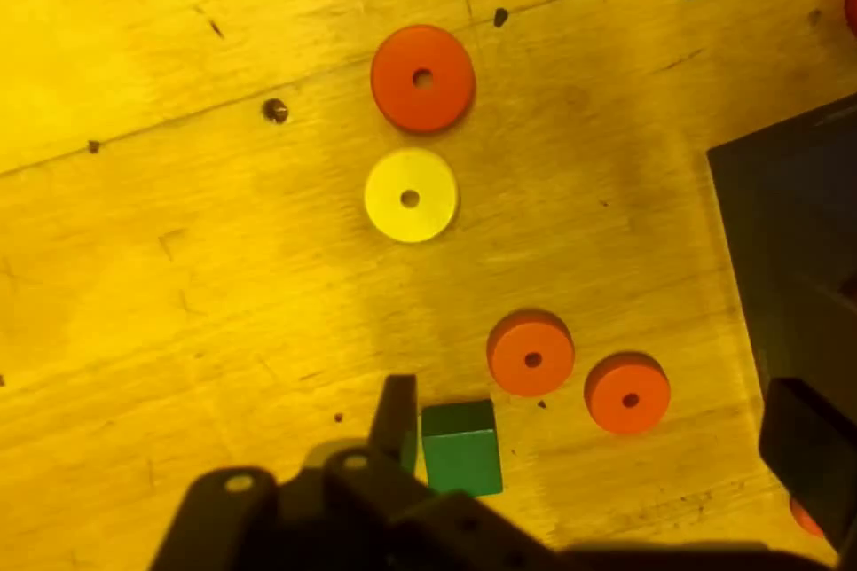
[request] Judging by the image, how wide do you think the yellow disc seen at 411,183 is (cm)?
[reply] 3.5 cm
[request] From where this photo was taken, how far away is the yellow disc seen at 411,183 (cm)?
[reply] 24.5 cm
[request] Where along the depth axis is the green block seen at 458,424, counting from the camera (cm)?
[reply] 27.7 cm
